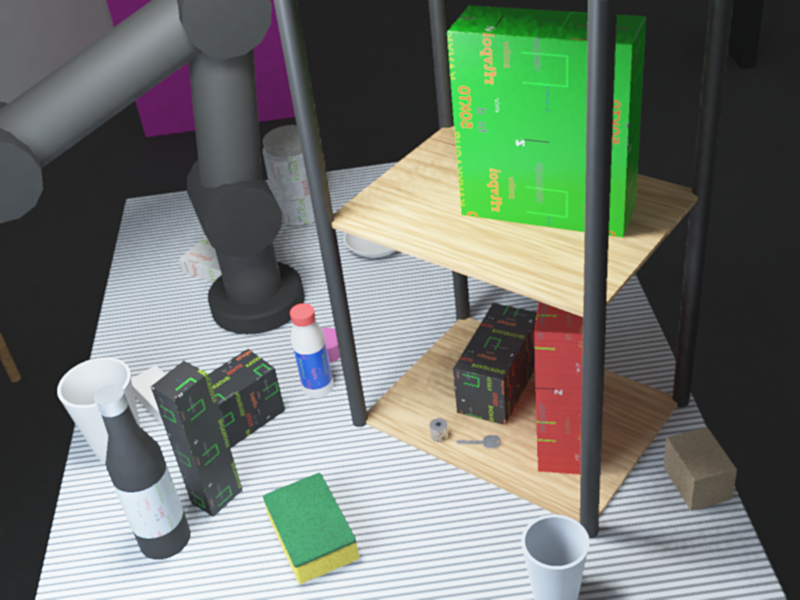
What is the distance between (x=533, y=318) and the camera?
1.266 meters

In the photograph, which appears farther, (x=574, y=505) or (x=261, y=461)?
(x=261, y=461)

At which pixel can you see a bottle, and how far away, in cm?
[141,479], 105.1 cm

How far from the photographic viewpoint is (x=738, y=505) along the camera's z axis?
1110 millimetres

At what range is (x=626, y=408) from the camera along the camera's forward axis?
123.4 cm

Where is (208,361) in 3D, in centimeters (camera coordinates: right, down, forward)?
(-26.5, 8.5, 139.1)

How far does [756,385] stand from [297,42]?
1843mm

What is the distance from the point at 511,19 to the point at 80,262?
248.8cm

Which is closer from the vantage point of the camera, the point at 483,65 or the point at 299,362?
the point at 483,65

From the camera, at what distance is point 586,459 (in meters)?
1.019

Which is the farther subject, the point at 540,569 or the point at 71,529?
the point at 71,529

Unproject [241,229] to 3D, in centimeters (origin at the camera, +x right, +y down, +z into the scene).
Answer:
(-21.0, -9.3, 132.7)

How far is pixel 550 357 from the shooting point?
3.456 feet

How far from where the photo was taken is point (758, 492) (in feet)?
7.200

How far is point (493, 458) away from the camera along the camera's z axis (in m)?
1.192

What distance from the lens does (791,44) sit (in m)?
3.830

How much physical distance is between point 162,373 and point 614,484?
60.5 cm

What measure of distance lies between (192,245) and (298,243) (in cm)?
17.6
